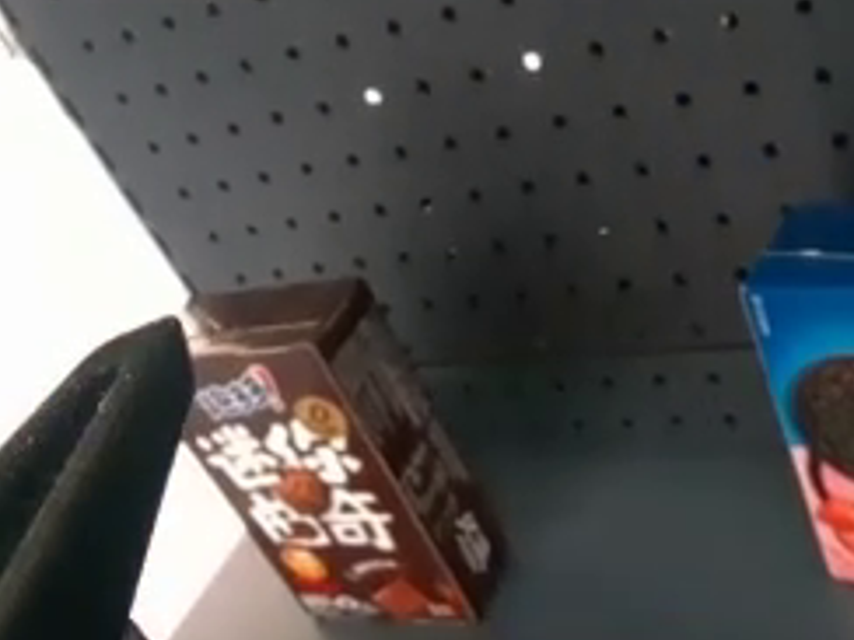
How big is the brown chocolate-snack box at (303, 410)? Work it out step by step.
Real size ~ 15.8 cm
Edge pixels: (238, 290), (417, 619)
Apparent size = sqrt((417 - 238)**2 + (619 - 290)**2) = 375 px
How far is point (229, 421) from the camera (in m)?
0.445
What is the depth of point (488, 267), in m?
0.486
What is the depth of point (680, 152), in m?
0.412
